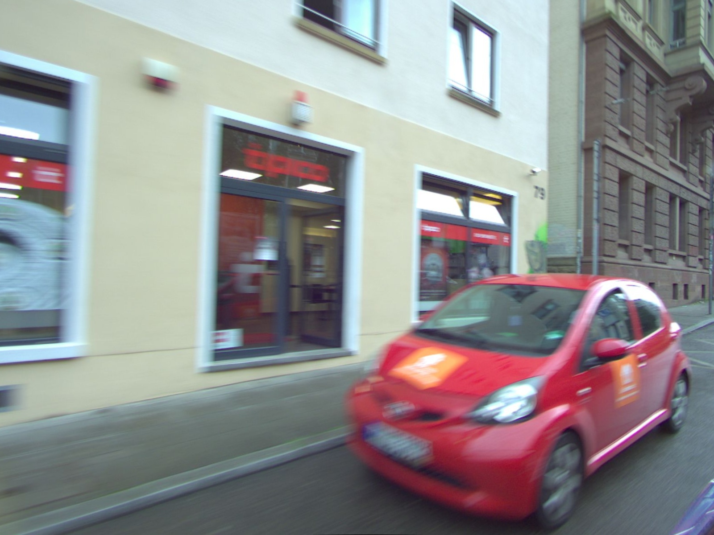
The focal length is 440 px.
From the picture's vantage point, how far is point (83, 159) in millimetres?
4306

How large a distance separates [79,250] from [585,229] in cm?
1200

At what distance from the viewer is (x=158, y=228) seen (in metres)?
4.75

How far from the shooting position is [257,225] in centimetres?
1049

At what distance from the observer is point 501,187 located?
870 cm

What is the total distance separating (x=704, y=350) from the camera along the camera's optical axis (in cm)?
792

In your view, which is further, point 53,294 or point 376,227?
point 376,227

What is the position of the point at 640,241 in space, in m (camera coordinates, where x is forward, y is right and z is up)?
(13.12, 8.55, 0.75)

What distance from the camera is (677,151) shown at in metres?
16.0

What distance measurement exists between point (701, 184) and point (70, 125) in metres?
21.2

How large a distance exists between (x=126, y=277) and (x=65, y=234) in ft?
2.12

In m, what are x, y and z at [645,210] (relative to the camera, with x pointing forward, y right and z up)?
(14.40, 9.60, 1.82)

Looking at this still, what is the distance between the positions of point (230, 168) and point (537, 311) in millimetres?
6448

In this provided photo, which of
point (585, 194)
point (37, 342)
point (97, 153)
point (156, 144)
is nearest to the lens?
point (37, 342)

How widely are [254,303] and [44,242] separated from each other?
6205 mm

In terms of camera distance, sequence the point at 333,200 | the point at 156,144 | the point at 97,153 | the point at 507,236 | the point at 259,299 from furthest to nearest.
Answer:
1. the point at 259,299
2. the point at 507,236
3. the point at 333,200
4. the point at 156,144
5. the point at 97,153

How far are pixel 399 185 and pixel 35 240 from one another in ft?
15.4

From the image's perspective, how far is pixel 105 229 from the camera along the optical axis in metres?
4.43

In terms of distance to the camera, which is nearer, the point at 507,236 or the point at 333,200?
the point at 333,200

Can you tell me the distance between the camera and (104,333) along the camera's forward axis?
14.5 feet

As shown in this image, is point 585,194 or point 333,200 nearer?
point 333,200

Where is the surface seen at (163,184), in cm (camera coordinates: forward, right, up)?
(477, -206, 85)

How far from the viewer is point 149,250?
15.4ft
